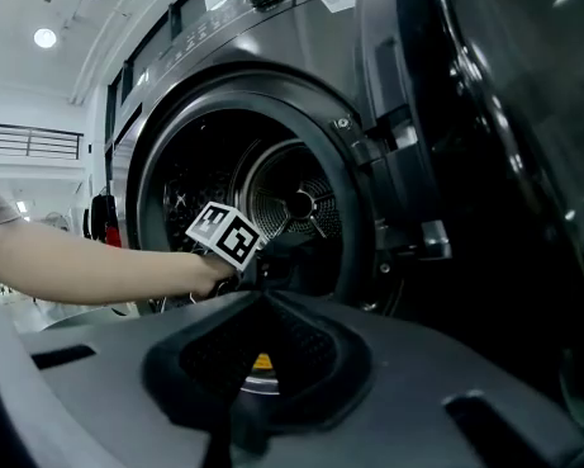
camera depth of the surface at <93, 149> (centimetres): 238.4
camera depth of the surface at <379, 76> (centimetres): 9.3
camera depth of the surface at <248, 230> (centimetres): 26.7
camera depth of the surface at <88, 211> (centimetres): 210.6
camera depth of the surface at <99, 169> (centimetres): 254.4
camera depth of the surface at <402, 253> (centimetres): 14.1
